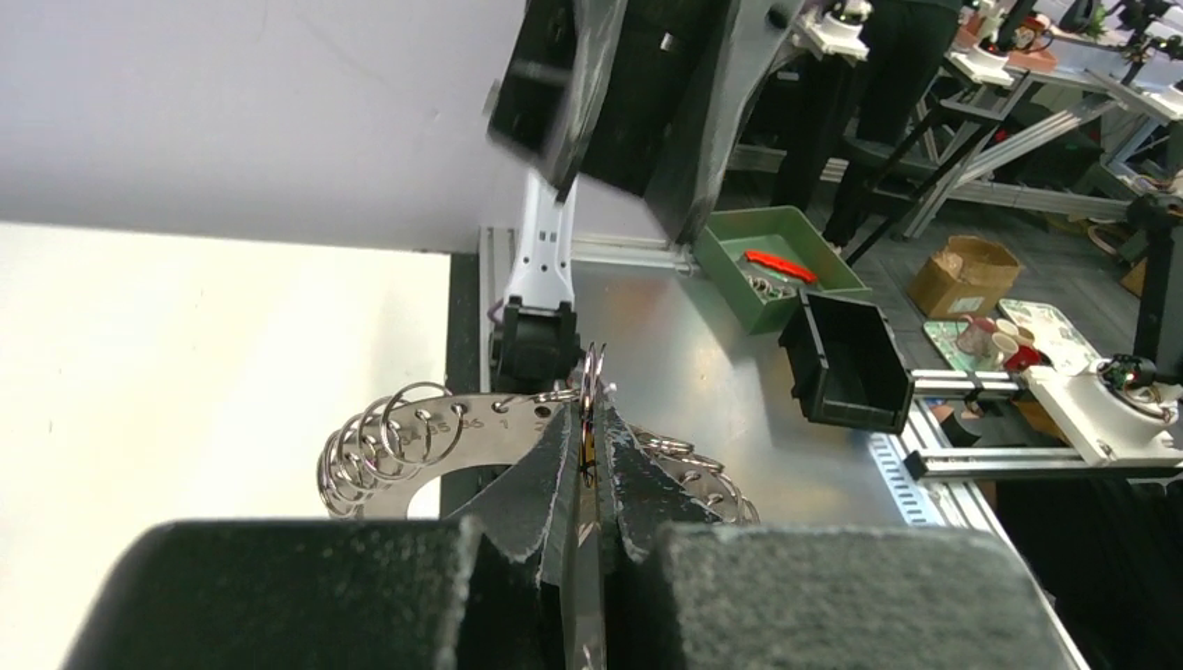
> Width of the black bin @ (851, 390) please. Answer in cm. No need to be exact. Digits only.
14
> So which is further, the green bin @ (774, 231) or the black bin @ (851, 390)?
green bin
